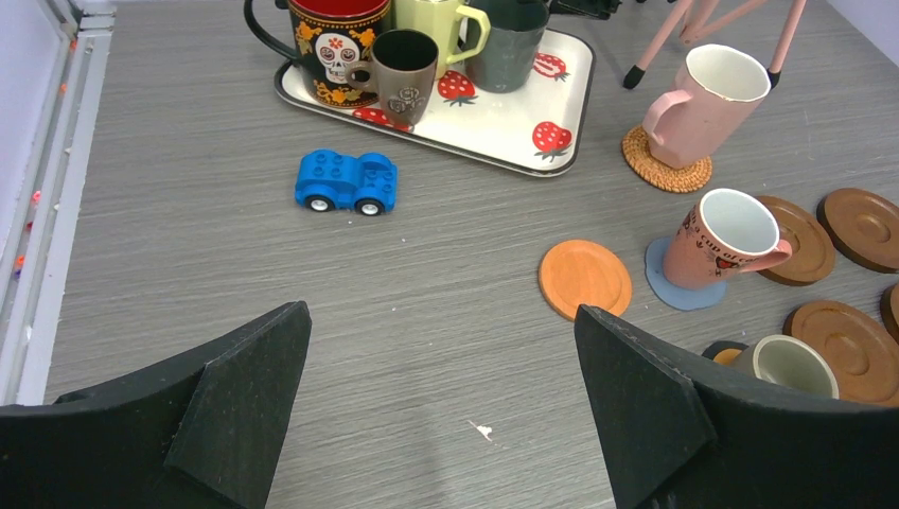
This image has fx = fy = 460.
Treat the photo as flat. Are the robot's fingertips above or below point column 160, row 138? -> Below.
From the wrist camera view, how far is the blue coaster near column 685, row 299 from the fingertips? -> 37.2 cm.
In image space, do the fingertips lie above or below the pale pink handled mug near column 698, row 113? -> Below.
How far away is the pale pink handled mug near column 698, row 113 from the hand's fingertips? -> 41.5 cm.
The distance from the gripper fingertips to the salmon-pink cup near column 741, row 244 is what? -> 36.3 cm.
